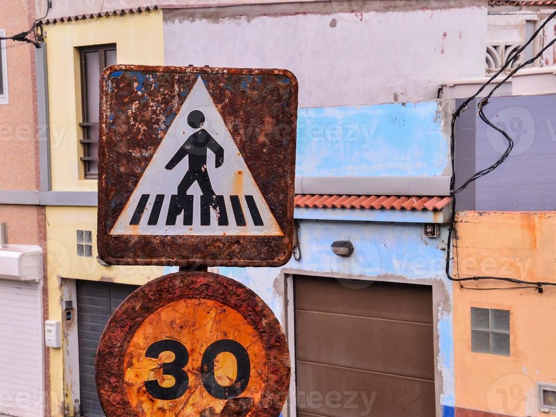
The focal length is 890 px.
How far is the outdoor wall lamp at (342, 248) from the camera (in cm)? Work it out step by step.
Edges: (331, 248), (354, 248)
Actual span ~ 29.1 cm
Span in pixels = 354 - 331 = 23 px
Distance = focal length * actual span / span in pixels = 890 * 29.1 / 23 = 1126.0 cm
